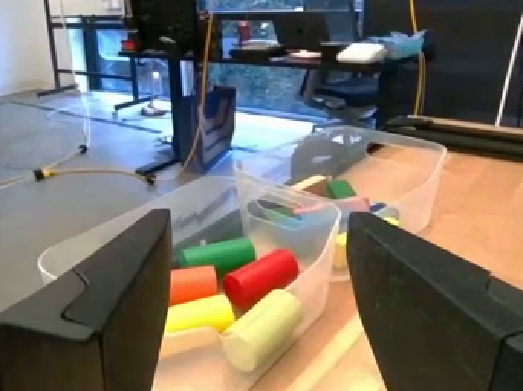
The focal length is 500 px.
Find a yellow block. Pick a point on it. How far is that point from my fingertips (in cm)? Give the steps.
Where the fingertips would meet: pixel (248, 237), depth ≈ 11.0 cm
Yellow block: pixel (257, 336), depth ≈ 32.1 cm
Ahead = object depth − fingertip depth = 32.1 − 11.0 = 21.1 cm
Right of the fingertips ≈ 2.5 cm
Down from the fingertips ≈ 10.2 cm
Distance = √(ahead² + right² + down²) = √(21.1² + 2.5² + 10.2²) = 23.6 cm
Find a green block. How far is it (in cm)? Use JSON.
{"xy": [340, 185], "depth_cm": 57.8}
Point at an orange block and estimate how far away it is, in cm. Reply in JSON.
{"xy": [193, 281], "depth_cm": 37.8}
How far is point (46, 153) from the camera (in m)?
3.541
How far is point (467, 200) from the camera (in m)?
0.566
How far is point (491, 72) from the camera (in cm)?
272.5
